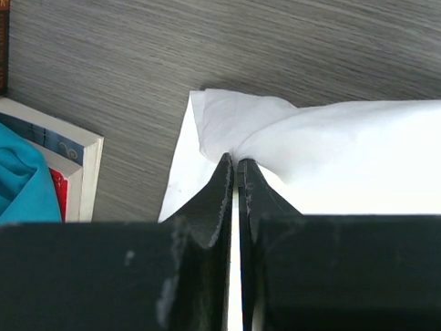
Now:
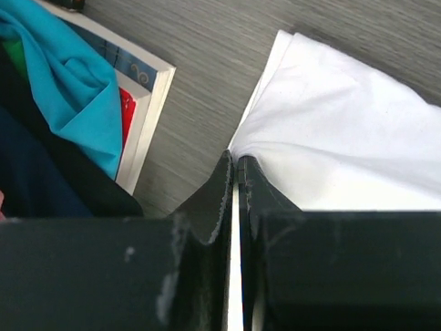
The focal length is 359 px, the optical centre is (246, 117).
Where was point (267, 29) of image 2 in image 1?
[177, 95]
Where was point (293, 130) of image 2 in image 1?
hidden
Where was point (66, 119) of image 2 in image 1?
[0, 212]
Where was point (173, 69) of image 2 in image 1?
[101, 139]
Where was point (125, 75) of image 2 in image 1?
[55, 152]
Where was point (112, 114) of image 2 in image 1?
[45, 196]
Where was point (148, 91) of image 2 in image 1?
[79, 165]
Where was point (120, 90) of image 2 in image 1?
[51, 171]
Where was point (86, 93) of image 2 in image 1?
[16, 181]
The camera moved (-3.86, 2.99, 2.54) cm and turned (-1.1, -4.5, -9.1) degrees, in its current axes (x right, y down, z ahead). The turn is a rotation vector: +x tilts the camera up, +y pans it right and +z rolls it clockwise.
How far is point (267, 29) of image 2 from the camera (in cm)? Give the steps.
In image 1: (177, 95)
Lens distortion: small
With the camera's turn undone = (177, 95) rotated by (1.1, 4.5, 9.1) degrees = (210, 80)
Disparity in x = 210 − 267 = -57 px
Pixels from centre = 210 − 246 = -36 px
Depth = (focal length × move right − pixels from centre × move ahead) ÷ disparity = (359 × (-3.86) − (-36) × 2.54) ÷ (-57) = (-1385.74 − (-91.44)) ÷ (-57) = -1294.3 ÷ (-57) = 22.7 cm
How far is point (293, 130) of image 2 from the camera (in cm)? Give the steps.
In image 1: hidden, so can't triangulate
Depth ≈ 22.0 cm
